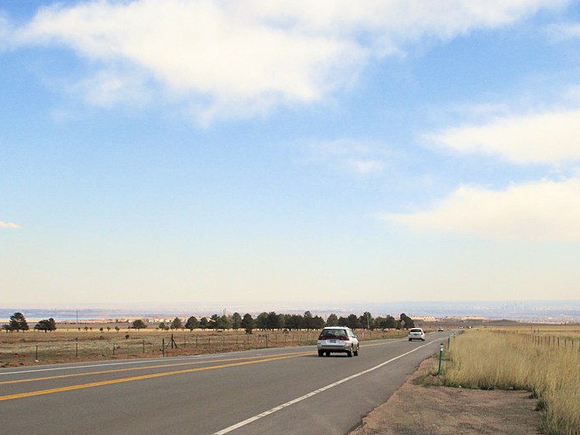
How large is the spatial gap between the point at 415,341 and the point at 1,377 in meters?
53.0

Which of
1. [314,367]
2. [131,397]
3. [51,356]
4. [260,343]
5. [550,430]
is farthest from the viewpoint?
[260,343]

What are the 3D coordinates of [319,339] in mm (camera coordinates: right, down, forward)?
(1672, 6807, 33825)

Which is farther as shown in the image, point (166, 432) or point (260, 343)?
point (260, 343)

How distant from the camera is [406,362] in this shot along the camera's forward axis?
2990 cm

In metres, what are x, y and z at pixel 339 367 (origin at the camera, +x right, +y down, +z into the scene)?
(2.04, 6.21, 25.04)

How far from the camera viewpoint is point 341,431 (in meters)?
10.4

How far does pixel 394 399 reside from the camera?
14722 mm

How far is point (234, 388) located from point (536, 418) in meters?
7.90

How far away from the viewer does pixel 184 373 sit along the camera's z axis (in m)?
20.8

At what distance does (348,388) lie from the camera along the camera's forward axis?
17.2 m

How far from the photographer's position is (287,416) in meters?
11.9

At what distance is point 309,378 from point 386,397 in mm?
4819

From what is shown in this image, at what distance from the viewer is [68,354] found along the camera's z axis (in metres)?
41.9

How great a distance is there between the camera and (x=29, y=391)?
49.5 ft

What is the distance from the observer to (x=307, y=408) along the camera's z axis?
13.0 metres

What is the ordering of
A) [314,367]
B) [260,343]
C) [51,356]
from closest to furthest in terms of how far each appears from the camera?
[314,367] → [51,356] → [260,343]

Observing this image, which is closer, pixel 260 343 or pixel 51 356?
pixel 51 356

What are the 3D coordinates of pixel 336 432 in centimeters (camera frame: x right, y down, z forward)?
(80, 369, 1034)

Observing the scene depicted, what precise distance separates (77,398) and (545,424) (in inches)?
390

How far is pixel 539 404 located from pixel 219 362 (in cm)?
1592

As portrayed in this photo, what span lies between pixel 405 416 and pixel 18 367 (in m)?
18.5
